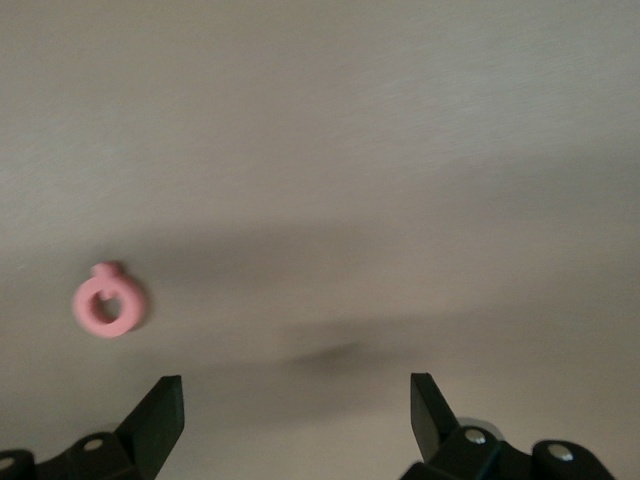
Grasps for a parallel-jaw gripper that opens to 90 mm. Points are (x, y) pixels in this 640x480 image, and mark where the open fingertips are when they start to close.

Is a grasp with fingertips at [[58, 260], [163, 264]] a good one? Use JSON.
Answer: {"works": false, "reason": "slips"}

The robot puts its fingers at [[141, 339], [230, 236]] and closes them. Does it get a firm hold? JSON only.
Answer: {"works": false, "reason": "slips"}

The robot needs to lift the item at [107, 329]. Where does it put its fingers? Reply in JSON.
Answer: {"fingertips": [[61, 255], [155, 349]]}

